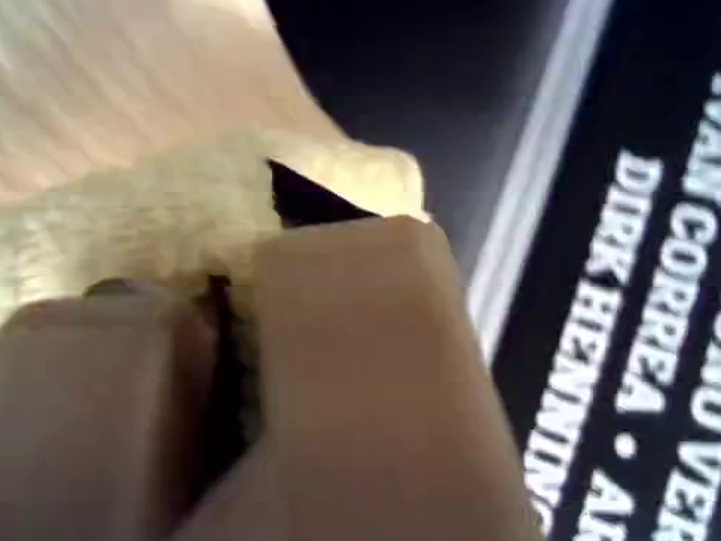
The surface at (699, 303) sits 0.481 m from the camera.
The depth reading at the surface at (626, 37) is 0.513 m.
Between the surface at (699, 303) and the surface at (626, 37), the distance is 0.184 m.
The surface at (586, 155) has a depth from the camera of 0.508 m.
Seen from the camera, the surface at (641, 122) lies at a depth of 0.505 m.
